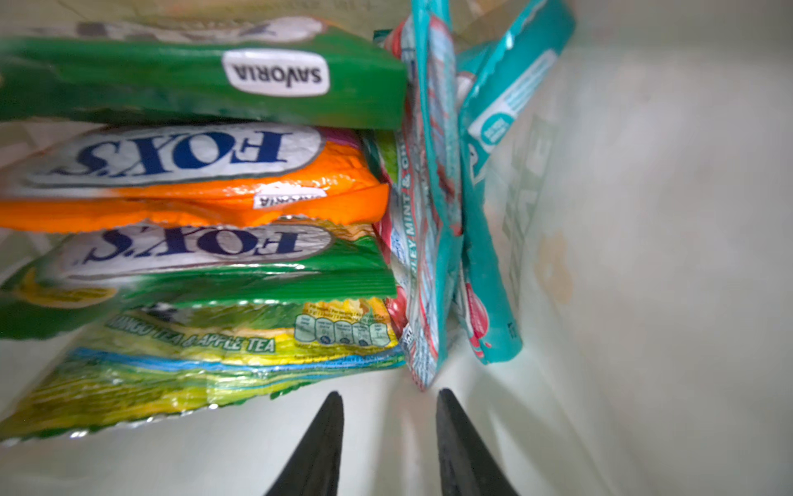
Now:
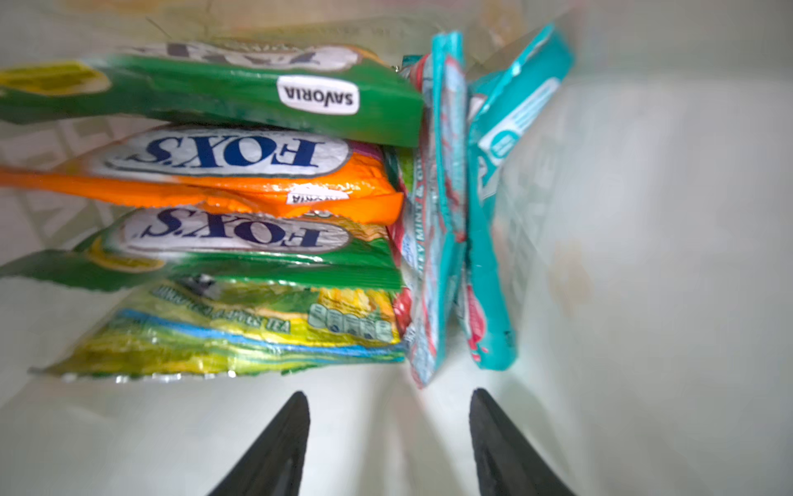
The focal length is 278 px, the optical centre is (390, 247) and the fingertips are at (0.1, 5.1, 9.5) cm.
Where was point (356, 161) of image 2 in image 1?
[330, 152]
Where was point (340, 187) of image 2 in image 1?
[314, 182]
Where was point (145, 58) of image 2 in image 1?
[44, 40]
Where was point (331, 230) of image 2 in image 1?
[310, 231]
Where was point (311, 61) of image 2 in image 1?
[265, 32]
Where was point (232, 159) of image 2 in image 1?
[183, 162]
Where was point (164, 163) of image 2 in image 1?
[99, 173]
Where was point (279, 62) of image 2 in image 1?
[225, 36]
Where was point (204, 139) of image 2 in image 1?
[147, 141]
